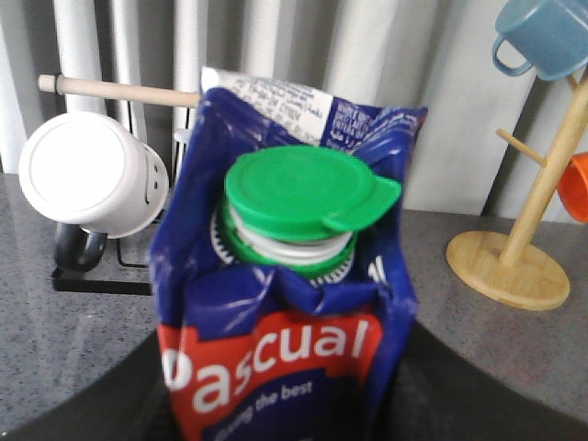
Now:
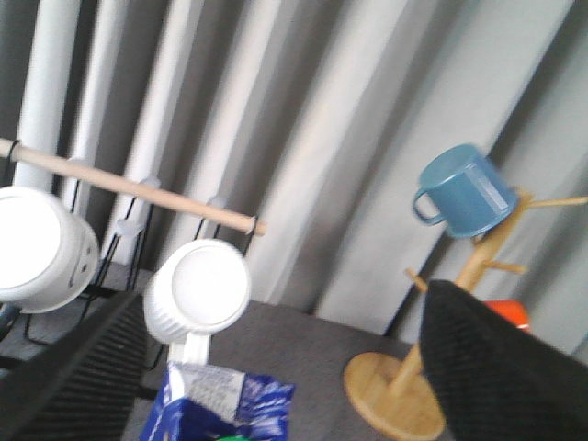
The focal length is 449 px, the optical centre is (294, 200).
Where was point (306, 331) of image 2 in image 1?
hidden
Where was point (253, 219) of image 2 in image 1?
hidden
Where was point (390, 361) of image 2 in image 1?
[494, 236]
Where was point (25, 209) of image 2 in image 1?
[82, 131]
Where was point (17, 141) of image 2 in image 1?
[60, 73]
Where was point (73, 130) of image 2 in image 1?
[114, 65]
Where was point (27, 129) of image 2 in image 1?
[72, 75]
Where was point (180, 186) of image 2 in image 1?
hidden
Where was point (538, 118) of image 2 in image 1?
out of view
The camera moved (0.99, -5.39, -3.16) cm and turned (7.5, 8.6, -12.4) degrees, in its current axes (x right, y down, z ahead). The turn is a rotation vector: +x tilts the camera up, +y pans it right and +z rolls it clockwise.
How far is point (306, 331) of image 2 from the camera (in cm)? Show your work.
Match in image 1: hidden, so can't triangulate
Estimated depth ≈ 60.6 cm
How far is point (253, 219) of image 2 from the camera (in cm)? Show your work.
Match in image 1: hidden, so can't triangulate
Estimated depth ≈ 43.3 cm
